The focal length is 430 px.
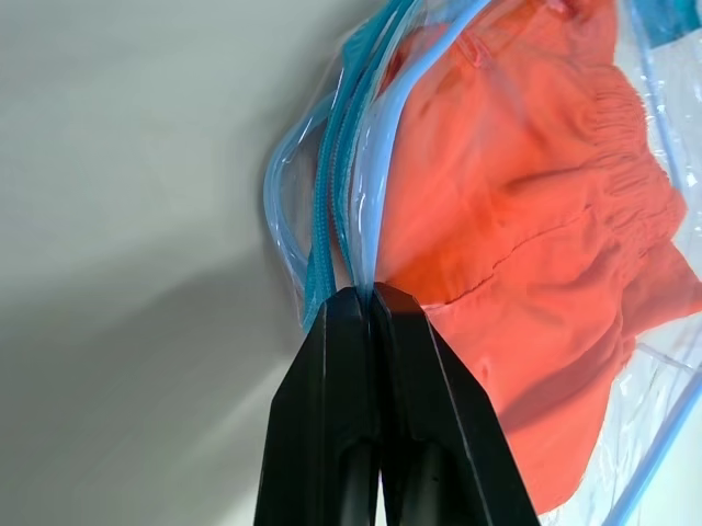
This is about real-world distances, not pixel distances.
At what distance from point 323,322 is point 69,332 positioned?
5.3 centimetres

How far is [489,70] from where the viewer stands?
5.16 inches

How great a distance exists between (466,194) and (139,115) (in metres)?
0.09

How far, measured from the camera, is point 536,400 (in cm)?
13.8

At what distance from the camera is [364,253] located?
0.09 metres

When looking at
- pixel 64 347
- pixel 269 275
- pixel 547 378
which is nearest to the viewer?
pixel 64 347

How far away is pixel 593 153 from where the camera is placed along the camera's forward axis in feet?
0.55

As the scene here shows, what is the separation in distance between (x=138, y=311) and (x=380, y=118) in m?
0.07

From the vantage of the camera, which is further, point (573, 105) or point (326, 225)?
point (573, 105)

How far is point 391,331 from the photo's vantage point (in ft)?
0.24

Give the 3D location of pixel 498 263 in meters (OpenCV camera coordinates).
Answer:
(0.045, 0.000, 0.127)

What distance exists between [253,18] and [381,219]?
61 millimetres

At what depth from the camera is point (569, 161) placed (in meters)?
0.15

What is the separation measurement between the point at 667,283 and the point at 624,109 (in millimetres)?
87

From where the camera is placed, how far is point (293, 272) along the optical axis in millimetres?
110

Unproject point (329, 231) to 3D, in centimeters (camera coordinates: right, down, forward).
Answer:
(-0.4, -0.7, 10.1)

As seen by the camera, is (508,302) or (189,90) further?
(508,302)

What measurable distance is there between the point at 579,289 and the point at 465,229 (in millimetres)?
63

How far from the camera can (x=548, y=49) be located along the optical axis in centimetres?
15.7

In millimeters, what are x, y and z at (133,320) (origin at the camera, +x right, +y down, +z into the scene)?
(-46, 13, 93)

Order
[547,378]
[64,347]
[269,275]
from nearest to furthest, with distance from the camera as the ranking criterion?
[64,347] < [269,275] < [547,378]

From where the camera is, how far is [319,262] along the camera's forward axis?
0.10m

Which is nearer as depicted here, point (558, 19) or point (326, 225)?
point (326, 225)
